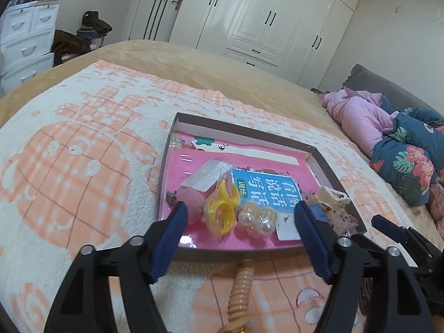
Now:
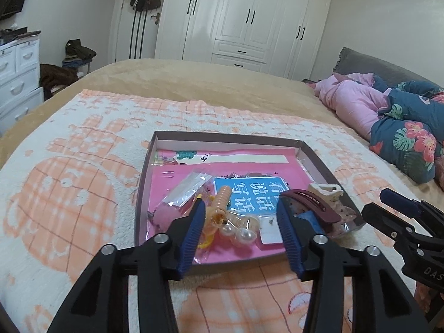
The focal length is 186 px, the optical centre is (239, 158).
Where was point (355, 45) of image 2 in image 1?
[368, 63]
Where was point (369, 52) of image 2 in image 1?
[381, 73]
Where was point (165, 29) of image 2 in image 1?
[184, 16]
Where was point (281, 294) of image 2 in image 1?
[290, 288]
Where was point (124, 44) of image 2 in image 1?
[140, 25]
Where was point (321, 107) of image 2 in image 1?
[328, 118]
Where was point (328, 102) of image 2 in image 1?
[335, 114]
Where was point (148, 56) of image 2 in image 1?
[163, 40]
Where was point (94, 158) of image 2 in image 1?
[108, 130]
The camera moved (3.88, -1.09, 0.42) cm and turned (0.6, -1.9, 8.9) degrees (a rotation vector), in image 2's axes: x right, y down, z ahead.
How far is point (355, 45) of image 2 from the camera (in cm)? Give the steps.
In image 1: (368, 63)
Lens distortion: too large to triangulate
Depth ≈ 169.0 cm
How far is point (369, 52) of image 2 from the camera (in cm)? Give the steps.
In image 1: (381, 73)
Lens distortion: too large to triangulate
Depth ≈ 150.1 cm
